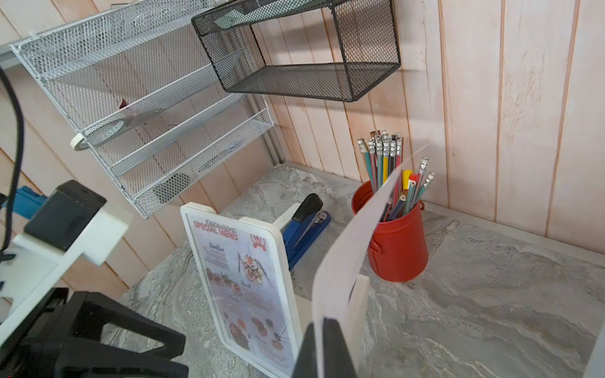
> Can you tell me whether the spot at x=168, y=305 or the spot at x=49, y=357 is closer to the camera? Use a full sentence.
Weighing the spot at x=168, y=305 against the spot at x=49, y=357 for camera distance, the nearer is the spot at x=49, y=357.
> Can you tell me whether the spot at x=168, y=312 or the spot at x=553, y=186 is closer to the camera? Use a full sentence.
Weighing the spot at x=168, y=312 against the spot at x=553, y=186 for camera distance, the nearer is the spot at x=553, y=186.
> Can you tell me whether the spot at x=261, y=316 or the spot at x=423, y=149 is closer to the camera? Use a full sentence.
Weighing the spot at x=261, y=316 against the spot at x=423, y=149 for camera distance, the nearer is the spot at x=261, y=316.
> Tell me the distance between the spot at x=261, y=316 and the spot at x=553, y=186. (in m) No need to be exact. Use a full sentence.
The direct distance between the spot at x=261, y=316 and the spot at x=553, y=186 works out to 0.42 m.
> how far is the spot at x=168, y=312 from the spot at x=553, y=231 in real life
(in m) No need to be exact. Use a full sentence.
The distance from the spot at x=553, y=231 to the spot at x=168, y=312 is 0.65 m.
